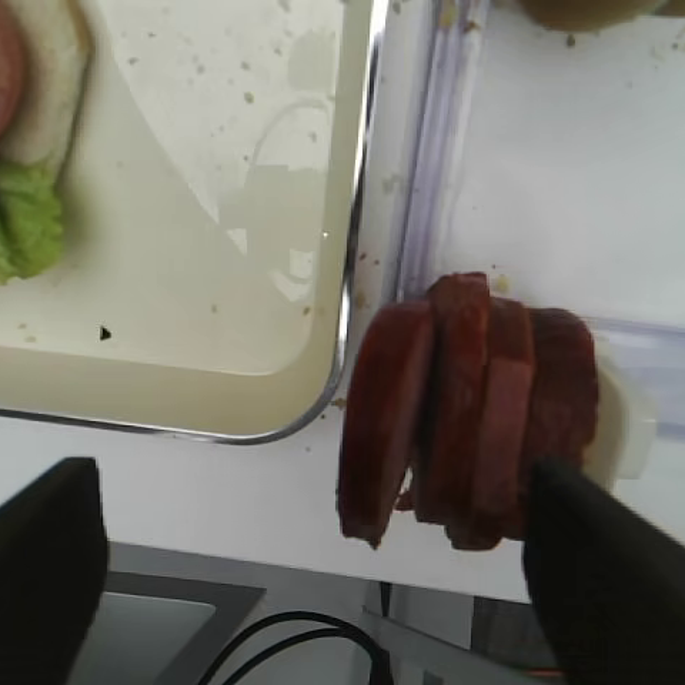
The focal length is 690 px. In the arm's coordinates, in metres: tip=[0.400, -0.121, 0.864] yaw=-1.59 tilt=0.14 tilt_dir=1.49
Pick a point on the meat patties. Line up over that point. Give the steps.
Meat patties: at (471, 414)
Spot straight below the gripper: (327, 458)
Offset right in the image: about 0.028 m
Offset up in the image: about 0.002 m
Image right, in the arm's axes = (cos(yaw), sin(yaw)) = (cos(-1.59), sin(-1.59)) = (-0.019, -1.000)
Image up, in the arm's axes = (-sin(yaw), cos(yaw)) = (1.000, -0.019)
Move = offset right * image right + offset up * image up = 0.028 * (-0.019, -1.000) + 0.002 * (1.000, -0.019) = (0.001, -0.028) m
New position = tip + move = (0.400, -0.121) + (0.001, -0.028) = (0.401, -0.149) m
Distance to move = sqrt(0.001^2 + (-0.028)^2) = 0.028 m
Lined up to begin with (within 0.02 m)? 0.028 >= 0.02, so no
